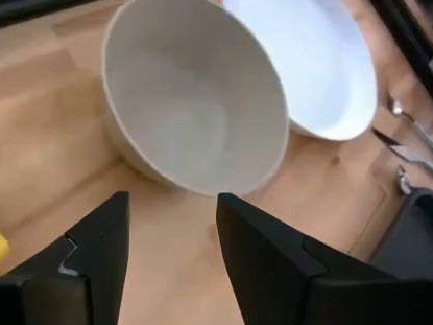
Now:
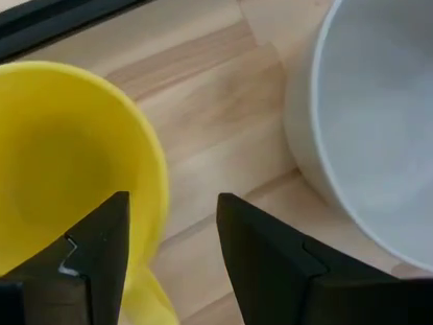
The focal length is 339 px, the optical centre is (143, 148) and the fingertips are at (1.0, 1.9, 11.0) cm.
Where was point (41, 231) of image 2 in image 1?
out of view
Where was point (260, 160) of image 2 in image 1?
[88, 154]
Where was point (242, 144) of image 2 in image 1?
[72, 143]
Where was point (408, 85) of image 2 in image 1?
[188, 93]
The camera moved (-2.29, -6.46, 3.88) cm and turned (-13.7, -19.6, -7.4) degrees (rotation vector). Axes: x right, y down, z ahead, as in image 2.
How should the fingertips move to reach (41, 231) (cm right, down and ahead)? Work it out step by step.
Match in image 1: out of view, so can't triangulate
Estimated depth ≈ 18.6 cm
Right of the camera = (x - centre x) · depth / focal length = (41 - 143) · 18.6 / 339 = -5.6 cm
Down from the camera = (y - centre y) · depth / focal length = (231 - 148) · 18.6 / 339 = 4.6 cm
Offset = (right, down, depth) - fingertips = (-5.6, 4.6, 18.6) - (1.0, 1.9, 11.0) = (-6.6, 2.7, 7.6) cm
Between the fingers? no
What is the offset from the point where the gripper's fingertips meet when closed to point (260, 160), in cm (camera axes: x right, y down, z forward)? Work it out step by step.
Match in image 1: (88, 154)
Lens distortion: small
Corrected for the turn = (88, 154) rotated by (13.7, 19.6, 7.4) degrees = (211, 71)
Parallax in y = 71 - 160 = -89 px
Pixels from centre = 71 - 148 = -77 px
Depth = (focal length · move down - pixels from centre · move ahead) / parallax = (339 · (-6.46) - (-77) · 3.88) / (-89) = (-2189.94 - (-298.76)) / (-89) = -1891.18 / (-89) = 21.2 cm
Right of the camera = (x - centre x) · depth / focal length = (260 - 143) · 21.2 / 339 = 7.3 cm
Down from the camera = (y - centre y) · depth / focal length = (160 - 148) · 21.2 / 339 = 0.8 cm
Offset = (right, down, depth) - fingertips = (7.3, 0.8, 21.2) - (1.0, 1.9, 11.0) = (6.3, -1.1, 10.2) cm
Between the fingers? no
